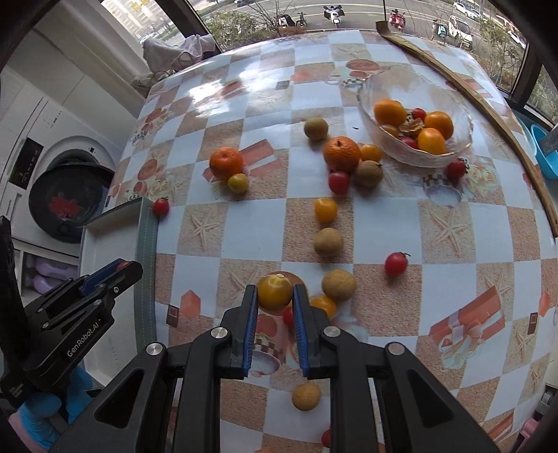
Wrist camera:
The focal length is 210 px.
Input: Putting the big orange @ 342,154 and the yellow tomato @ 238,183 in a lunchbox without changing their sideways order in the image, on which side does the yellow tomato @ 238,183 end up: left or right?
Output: left
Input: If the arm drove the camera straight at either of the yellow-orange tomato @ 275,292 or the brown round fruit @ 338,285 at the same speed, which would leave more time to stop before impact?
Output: the brown round fruit
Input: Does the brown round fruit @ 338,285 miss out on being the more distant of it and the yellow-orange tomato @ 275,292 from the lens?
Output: no
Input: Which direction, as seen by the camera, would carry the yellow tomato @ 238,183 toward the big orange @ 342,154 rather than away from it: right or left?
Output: right
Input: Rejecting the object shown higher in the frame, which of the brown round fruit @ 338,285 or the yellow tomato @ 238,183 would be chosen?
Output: the brown round fruit
